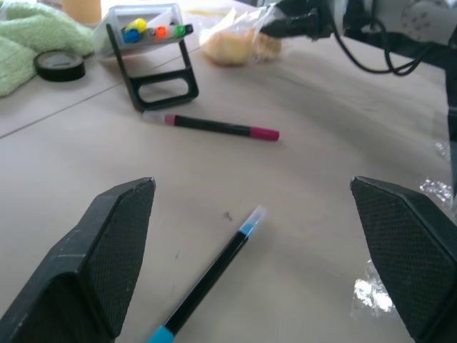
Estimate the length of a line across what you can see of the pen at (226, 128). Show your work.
True size ≈ 14.2 cm
Edge pixels: (145, 116), (279, 136)
Size in pixels = sqrt((279 - 145)^2 + (136 - 116)^2) = 135 px
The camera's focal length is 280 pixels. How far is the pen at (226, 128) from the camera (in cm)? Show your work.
Depth = focal length * true size / size in pixels = 280 * 14.2 / 135 = 29.5 cm
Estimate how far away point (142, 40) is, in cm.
26.9
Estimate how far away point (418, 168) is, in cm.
31.1
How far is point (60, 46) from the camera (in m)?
0.334
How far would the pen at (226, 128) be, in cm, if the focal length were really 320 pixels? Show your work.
Depth = focal length * true size / size in pixels = 320 * 14.2 / 135 = 33.7 cm
